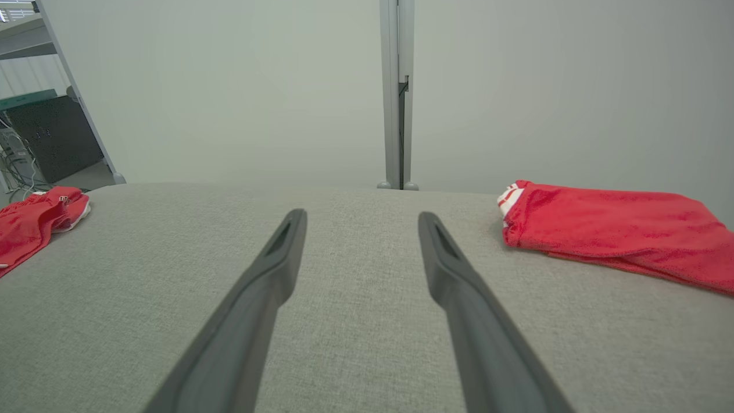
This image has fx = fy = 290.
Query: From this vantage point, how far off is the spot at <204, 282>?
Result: roughly 27.4cm
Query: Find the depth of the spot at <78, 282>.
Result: roughly 28.8cm
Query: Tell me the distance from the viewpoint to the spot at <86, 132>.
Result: roughly 171.5cm
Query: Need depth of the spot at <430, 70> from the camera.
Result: roughly 59.9cm
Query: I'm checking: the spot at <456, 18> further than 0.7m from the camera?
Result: no
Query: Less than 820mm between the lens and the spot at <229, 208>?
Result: yes
